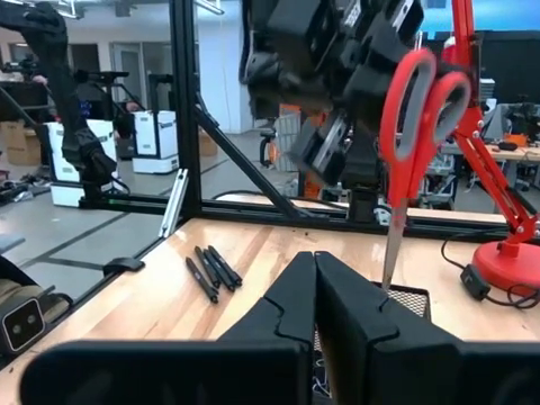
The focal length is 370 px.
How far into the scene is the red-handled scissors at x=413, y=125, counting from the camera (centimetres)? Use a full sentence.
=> In camera coordinates, the red-handled scissors at x=413, y=125 have a depth of 22.8 cm.
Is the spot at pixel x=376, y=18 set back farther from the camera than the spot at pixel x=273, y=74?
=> No
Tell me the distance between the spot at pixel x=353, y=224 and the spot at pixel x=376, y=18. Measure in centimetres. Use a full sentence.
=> Measured in 3D, the distance from the spot at pixel x=353, y=224 to the spot at pixel x=376, y=18 is 47.7 cm.
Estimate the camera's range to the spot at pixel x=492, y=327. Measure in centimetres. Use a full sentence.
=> The distance between the lens and the spot at pixel x=492, y=327 is 43.4 cm.
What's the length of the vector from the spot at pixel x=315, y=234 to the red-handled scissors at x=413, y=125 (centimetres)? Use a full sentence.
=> The actual distance between the spot at pixel x=315, y=234 and the red-handled scissors at x=413, y=125 is close to 48.7 cm.
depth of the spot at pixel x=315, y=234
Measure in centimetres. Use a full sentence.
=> In camera coordinates, the spot at pixel x=315, y=234 has a depth of 70.2 cm.
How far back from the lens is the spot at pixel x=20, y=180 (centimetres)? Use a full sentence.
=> The camera depth at the spot at pixel x=20, y=180 is 366.0 cm.
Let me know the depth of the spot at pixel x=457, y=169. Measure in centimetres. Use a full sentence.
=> From the lens, the spot at pixel x=457, y=169 is about 219.7 cm away.
